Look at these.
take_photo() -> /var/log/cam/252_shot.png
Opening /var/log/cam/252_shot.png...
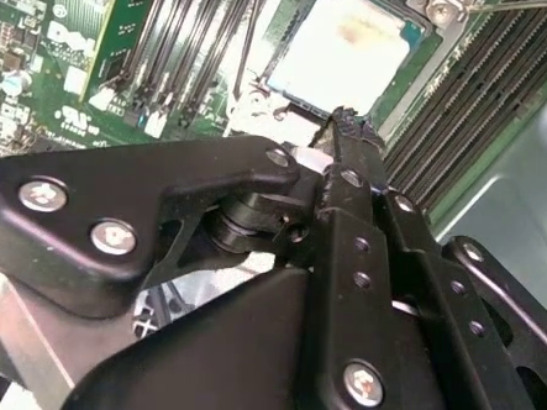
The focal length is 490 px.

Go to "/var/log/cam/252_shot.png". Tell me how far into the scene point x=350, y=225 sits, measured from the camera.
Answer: about 9.6 centimetres
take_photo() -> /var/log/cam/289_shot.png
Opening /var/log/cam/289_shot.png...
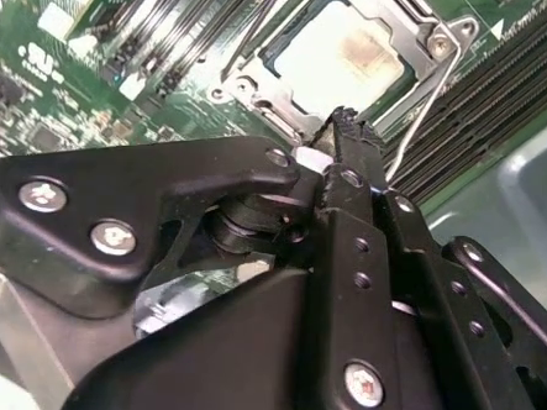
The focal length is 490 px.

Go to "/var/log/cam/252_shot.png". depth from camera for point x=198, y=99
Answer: about 21.8 centimetres
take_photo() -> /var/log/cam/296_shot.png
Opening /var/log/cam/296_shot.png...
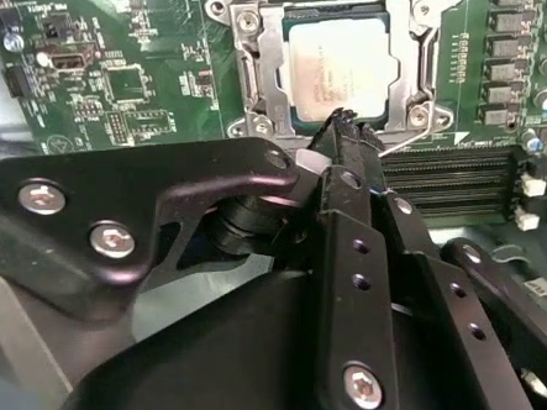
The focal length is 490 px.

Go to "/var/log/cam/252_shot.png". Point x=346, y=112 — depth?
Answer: about 16.4 centimetres
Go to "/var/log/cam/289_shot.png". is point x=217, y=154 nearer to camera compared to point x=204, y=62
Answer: yes
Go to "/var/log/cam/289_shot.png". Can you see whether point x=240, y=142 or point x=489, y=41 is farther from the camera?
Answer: point x=489, y=41
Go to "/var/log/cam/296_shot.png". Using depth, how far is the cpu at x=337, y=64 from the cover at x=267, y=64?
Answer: about 2.9 centimetres
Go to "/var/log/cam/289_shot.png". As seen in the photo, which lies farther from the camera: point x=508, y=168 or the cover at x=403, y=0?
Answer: point x=508, y=168
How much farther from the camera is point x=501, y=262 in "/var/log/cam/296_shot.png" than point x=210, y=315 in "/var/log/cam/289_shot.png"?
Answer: 15.7 centimetres
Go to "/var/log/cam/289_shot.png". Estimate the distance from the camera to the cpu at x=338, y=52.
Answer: about 19.4 centimetres
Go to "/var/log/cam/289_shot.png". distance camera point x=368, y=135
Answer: about 15.6 centimetres
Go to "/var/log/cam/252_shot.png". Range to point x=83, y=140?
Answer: about 24.0 centimetres
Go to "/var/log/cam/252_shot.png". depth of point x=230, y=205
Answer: about 10.8 centimetres
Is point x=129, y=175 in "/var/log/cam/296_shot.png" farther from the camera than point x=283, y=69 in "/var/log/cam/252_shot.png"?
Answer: no
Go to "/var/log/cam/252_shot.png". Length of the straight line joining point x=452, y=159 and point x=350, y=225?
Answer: about 15.1 centimetres
